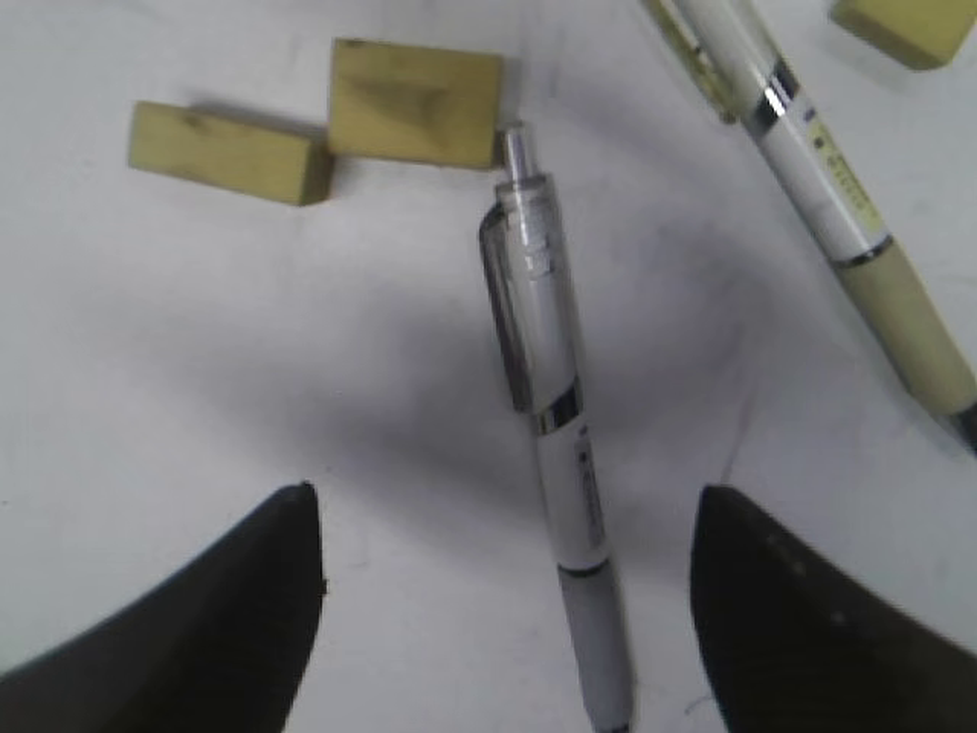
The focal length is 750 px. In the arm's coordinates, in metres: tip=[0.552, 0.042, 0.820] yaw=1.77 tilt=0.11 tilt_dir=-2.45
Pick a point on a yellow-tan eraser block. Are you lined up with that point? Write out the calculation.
Yellow-tan eraser block: at (405, 103)
Going straight down, the gripper lands at: (513, 448)
Gap right in the picture ≈ -0.020 m
Gap up in the picture ≈ 0.070 m
Picture right, in the arm's axes = (cos(yaw), sin(yaw)) = (cos(1.77), sin(1.77)) = (-0.198, 0.980)
Picture up, in the arm's axes = (-sin(yaw), cos(yaw)) = (-0.980, -0.198)
Move = gap right × picture right + gap up × picture up = -0.020 × (-0.198, 0.980) + 0.070 × (-0.980, -0.198) = (-0.065, -0.033) m
New position = tip + move = (0.552, 0.042) + (-0.065, -0.033) = (0.487, 0.009) m
Length of the move = √((-0.065)² + (-0.033)²) = 0.073 m
Lined up (within 0.02 m)? 0.073 ≥ 0.02, so no
